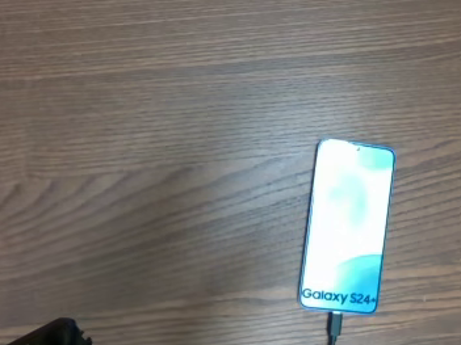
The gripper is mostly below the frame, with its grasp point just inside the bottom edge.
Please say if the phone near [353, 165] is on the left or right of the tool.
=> Right
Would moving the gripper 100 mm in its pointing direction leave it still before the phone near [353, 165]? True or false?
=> True
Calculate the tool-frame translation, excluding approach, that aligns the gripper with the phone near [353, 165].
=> Right: 57 mm, down: 82 mm
